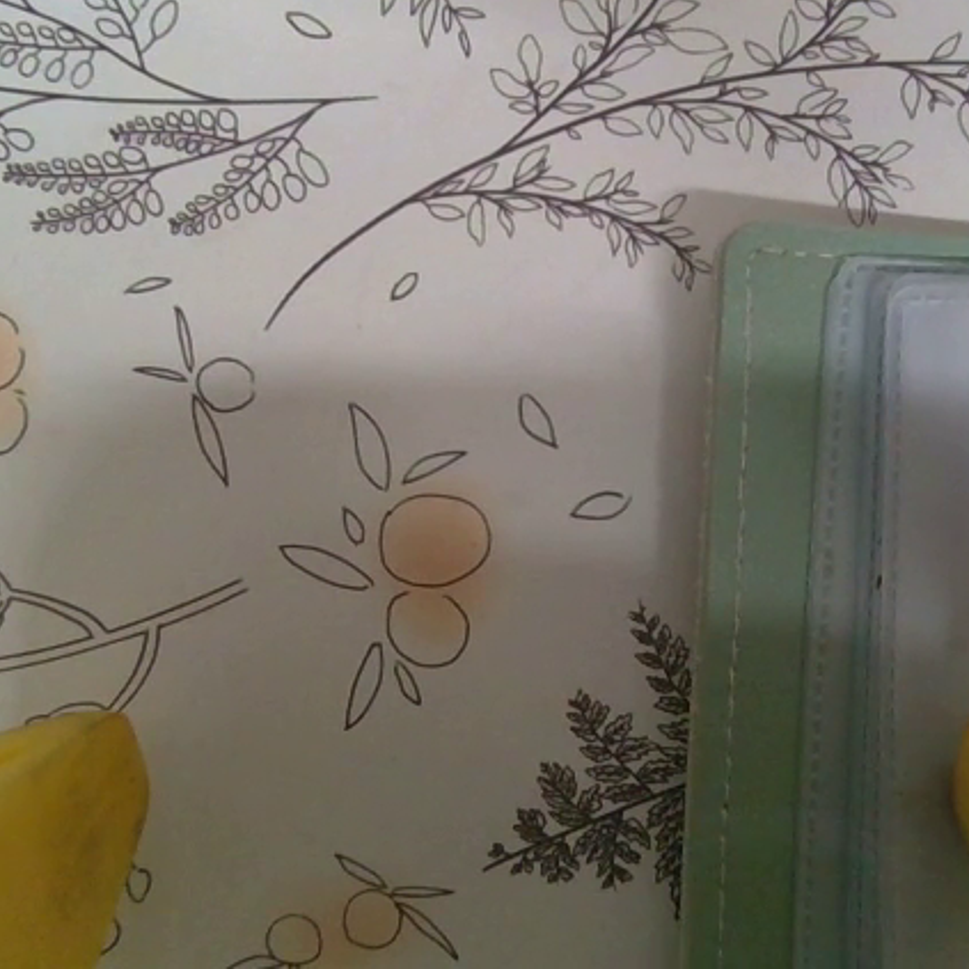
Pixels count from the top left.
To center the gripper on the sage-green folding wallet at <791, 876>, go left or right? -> Right
